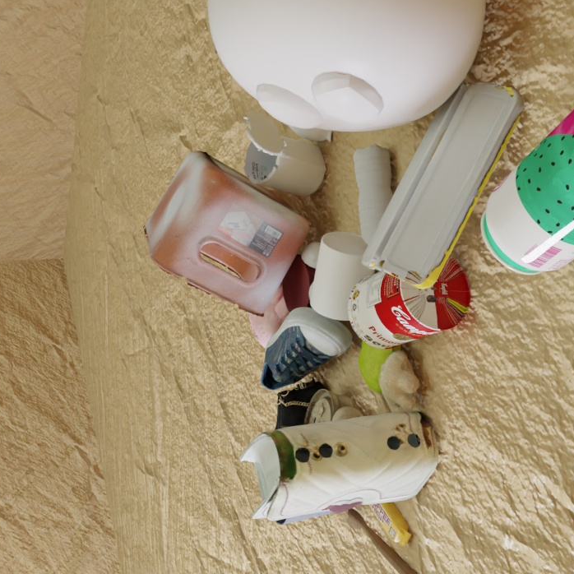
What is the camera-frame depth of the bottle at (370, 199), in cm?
90.7
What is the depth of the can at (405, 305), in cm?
82.0
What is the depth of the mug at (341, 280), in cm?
94.8
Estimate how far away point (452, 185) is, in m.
0.72
